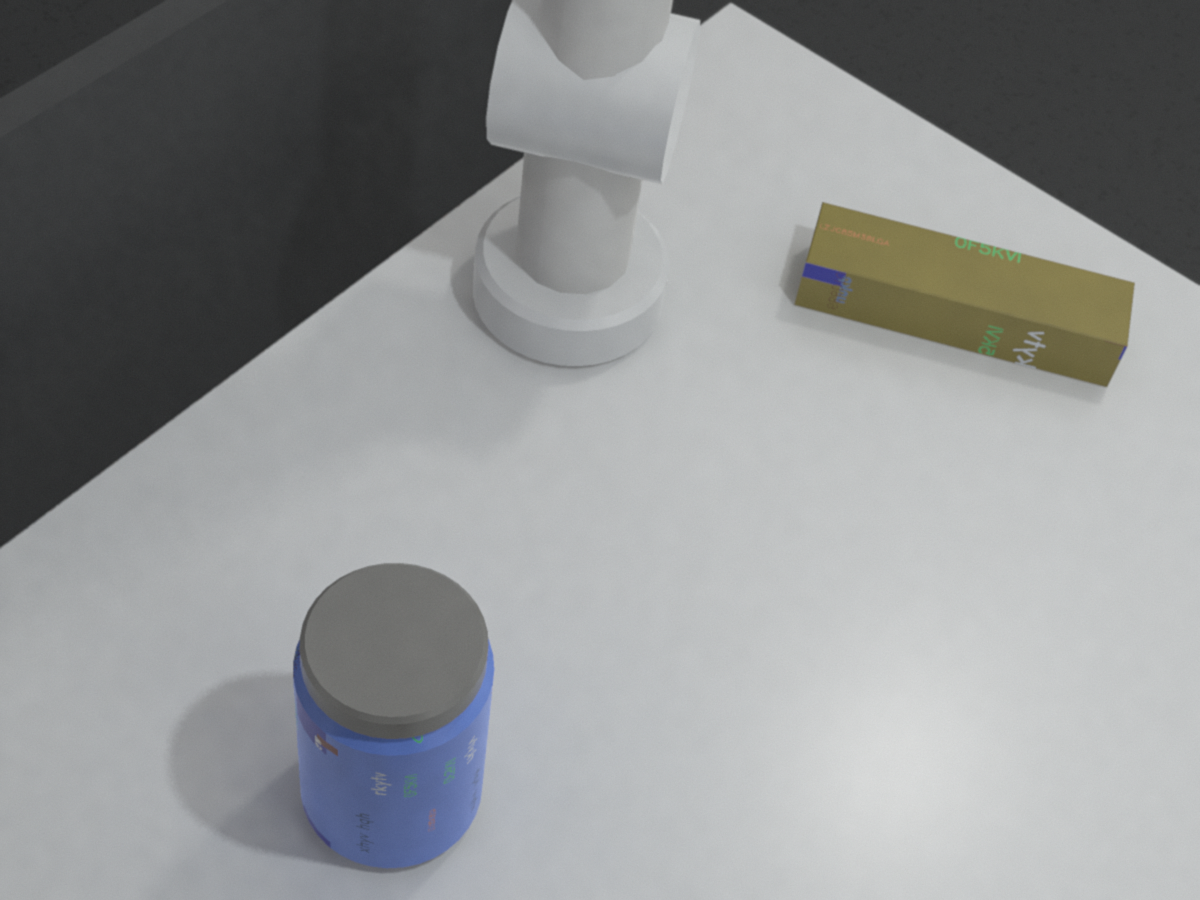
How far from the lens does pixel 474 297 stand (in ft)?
3.12

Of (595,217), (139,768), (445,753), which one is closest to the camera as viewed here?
(445,753)

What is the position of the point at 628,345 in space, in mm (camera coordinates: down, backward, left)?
(-53, -938, -14)

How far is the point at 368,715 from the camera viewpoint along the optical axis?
26.36 inches

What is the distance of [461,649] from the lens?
69.0 cm

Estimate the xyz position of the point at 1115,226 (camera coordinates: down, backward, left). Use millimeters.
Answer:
(-259, -2149, -598)

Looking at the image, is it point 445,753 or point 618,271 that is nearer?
point 445,753

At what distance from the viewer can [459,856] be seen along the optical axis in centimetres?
77.3

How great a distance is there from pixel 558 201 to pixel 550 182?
0.01m

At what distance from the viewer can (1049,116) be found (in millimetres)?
2254

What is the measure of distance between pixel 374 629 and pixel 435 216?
0.55 metres

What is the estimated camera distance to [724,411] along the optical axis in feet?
3.06

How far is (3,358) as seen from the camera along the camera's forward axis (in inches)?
36.50

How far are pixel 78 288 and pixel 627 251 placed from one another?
0.920 feet

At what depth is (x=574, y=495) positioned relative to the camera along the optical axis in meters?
0.89

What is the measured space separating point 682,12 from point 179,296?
1.41 metres

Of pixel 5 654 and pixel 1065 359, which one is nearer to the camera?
pixel 5 654
